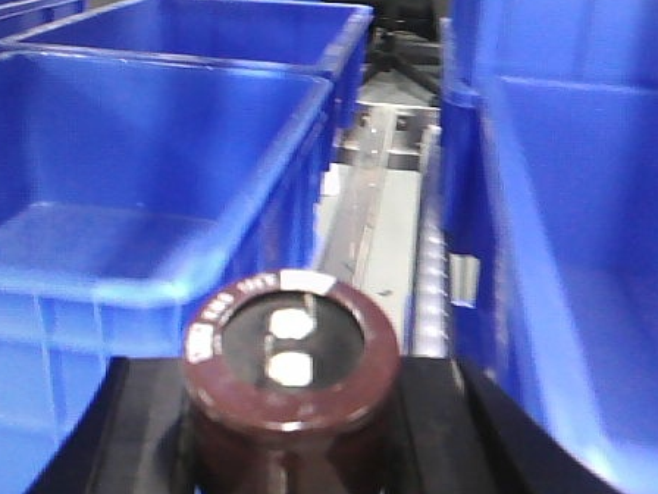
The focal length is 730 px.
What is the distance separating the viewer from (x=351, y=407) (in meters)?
0.099

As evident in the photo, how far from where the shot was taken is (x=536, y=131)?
62.9 cm

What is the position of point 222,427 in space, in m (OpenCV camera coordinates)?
(-0.014, 0.024, 0.096)

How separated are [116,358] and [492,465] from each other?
63mm

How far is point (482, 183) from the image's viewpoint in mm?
636

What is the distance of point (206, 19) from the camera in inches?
40.94

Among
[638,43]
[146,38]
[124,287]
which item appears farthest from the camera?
[146,38]

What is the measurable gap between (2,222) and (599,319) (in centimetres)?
53.6

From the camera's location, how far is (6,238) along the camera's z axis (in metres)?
0.653

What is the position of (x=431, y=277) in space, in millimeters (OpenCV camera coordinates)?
(97, 28, 696)

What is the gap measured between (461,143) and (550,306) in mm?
398

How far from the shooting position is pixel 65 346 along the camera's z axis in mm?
304

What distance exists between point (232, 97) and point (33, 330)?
393 mm

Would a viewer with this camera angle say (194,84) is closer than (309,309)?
No

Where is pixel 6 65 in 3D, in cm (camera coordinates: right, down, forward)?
(-29.6, -16.7, 64.7)

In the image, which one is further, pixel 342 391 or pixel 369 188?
pixel 369 188

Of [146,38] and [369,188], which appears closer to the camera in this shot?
[369,188]

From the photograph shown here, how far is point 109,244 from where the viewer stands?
653 mm

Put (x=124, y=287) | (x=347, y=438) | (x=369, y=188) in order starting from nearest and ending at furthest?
(x=347, y=438)
(x=124, y=287)
(x=369, y=188)

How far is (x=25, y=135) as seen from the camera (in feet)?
2.255

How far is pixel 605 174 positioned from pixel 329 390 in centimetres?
58.9

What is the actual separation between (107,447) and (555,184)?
601mm

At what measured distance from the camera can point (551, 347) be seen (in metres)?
0.269
